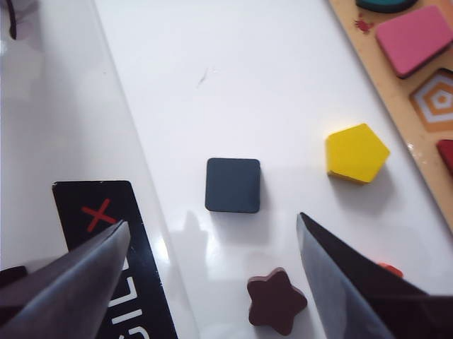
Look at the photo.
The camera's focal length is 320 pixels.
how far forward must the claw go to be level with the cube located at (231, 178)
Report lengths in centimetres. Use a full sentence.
Moving straight along its axis, the tool tip reaches the level of the cube located at (231, 178) after 5.6cm.
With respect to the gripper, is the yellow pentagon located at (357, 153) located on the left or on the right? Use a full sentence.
With respect to the fingers, the yellow pentagon located at (357, 153) is located on the right.
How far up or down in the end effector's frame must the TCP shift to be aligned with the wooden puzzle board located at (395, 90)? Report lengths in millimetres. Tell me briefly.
It's 42mm up.
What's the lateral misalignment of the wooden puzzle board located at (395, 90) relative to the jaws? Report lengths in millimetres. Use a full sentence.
The arm's lateral step to align the jaws with the wooden puzzle board located at (395, 90) is 106mm to the right.
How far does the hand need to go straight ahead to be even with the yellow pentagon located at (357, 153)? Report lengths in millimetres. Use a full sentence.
Along the gripper's pointing direction, the yellow pentagon located at (357, 153) lies ahead of the fingertips by 59mm.
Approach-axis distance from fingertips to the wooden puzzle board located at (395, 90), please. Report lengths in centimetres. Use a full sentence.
The gripper's remaining advance to be level with the wooden puzzle board located at (395, 90) is 7.9cm.
